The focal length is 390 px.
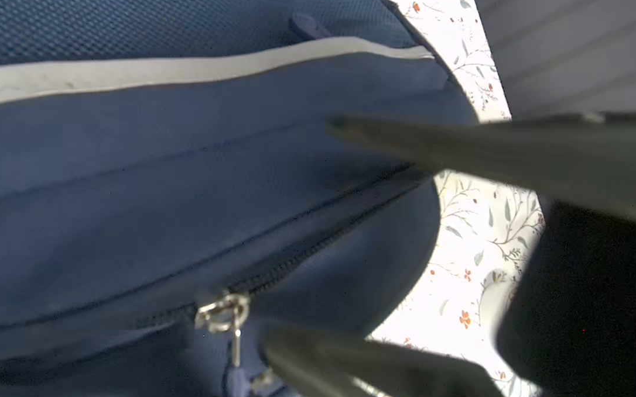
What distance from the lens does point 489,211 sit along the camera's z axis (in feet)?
1.782

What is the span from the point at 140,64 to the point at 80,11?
0.020 metres

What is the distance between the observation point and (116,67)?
0.272 ft

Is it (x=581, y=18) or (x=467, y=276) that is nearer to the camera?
(x=467, y=276)

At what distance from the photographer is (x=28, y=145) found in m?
0.063

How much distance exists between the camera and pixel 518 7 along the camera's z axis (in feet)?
2.156

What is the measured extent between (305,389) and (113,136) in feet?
0.226

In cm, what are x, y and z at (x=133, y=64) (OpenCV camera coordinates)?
(-4.4, -3.0, 8.6)

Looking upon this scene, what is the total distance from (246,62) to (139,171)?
1.83 inches

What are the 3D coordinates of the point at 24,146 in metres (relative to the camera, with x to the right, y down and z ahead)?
(-0.054, -0.009, 0.063)

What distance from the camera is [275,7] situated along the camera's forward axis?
0.154m

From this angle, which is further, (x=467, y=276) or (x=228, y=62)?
(x=467, y=276)

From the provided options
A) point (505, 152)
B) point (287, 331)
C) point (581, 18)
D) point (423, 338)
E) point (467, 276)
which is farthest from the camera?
point (581, 18)

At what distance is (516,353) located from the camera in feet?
0.425

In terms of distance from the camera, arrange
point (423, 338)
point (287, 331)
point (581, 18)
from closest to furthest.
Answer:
point (287, 331)
point (423, 338)
point (581, 18)

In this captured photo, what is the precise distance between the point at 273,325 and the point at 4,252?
0.210 feet

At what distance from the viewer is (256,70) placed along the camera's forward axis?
0.110 metres

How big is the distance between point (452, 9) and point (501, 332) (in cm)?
55.2

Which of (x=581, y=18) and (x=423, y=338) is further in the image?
(x=581, y=18)

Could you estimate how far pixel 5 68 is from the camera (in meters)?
0.067

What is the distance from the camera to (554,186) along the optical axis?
0.081 m

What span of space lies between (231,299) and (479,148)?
0.056m

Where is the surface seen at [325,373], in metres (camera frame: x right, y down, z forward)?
(0.001, 0.038, 0.095)
